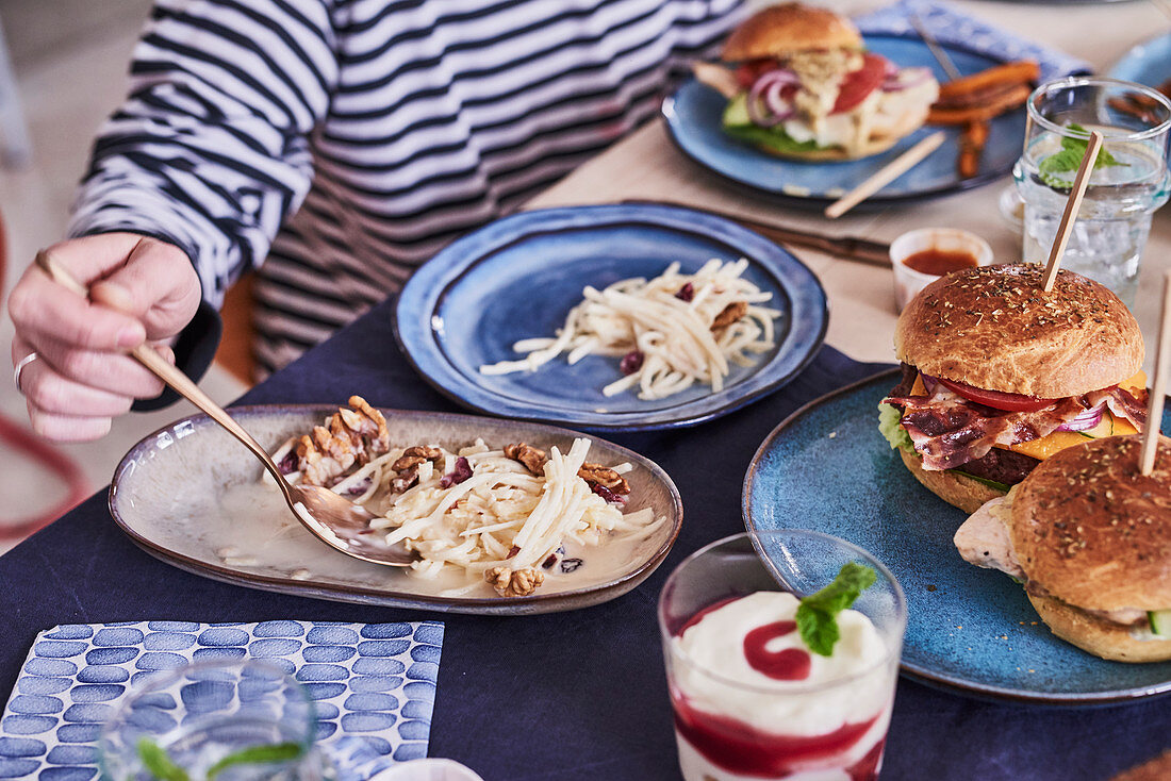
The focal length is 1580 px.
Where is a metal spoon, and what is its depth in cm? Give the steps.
Position in the image: (300, 500)
Opposite edges: (36, 258), (409, 563)
Apparent size = √((409 - 36)² + (563 - 258)²) = 482 px
Real size ≈ 23.9 cm
Distance = focal length × real size / apparent size = 1580 × 23.9 / 482 = 78.3 cm
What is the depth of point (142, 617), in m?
0.761
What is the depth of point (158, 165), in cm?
102.9
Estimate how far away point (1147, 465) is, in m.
0.697
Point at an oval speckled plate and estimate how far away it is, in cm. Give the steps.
Position in the image: (279, 555)
Opposite edges: (110, 494), (672, 541)
Apparent size = √((672 - 110)² + (541 - 494)²) = 564 px
Real size ≈ 28.2 cm
Distance = focal length × real size / apparent size = 1580 × 28.2 / 564 = 79.0 cm
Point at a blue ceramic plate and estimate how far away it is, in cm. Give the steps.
Position in the image: (553, 281)
Opposite edges: (395, 323), (823, 302)
Apparent size = √((823 - 395)² + (323 - 302)²) = 429 px
Real size ≈ 26.6 cm
Distance = focal length × real size / apparent size = 1580 × 26.6 / 429 = 98.0 cm
